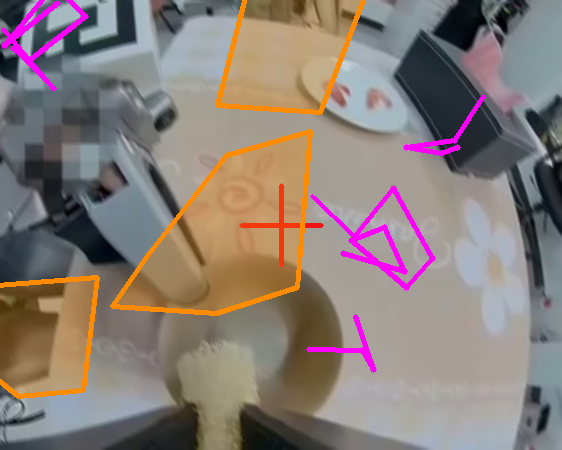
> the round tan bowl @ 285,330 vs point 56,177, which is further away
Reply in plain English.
Of the two, the round tan bowl @ 285,330 and point 56,177, the farther is the round tan bowl @ 285,330.
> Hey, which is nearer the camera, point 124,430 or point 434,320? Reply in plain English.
From the camera's viewpoint, the closer of point 124,430 and point 434,320 is point 124,430.
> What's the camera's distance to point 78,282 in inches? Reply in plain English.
Point 78,282 sits 6.3 inches from the camera.
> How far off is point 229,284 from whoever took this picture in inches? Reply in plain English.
From the viewpoint of this photo, point 229,284 is 6.3 inches away.
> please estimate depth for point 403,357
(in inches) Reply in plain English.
Seen from the camera, point 403,357 lies at a depth of 8.0 inches.
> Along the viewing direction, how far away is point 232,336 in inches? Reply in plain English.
Relative to the camera, point 232,336 sits at a depth of 6.6 inches.
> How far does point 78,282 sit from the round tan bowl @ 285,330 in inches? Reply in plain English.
Going straight from the round tan bowl @ 285,330 to point 78,282 covers 7.7 inches.
